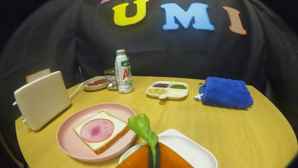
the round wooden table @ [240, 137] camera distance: 0.177 metres
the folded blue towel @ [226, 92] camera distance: 0.305 metres
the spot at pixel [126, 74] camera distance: 0.444 metres
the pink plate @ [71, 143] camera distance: 0.163 metres
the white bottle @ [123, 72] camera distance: 0.437 metres
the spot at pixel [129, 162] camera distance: 0.079 metres
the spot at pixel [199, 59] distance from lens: 0.671 metres
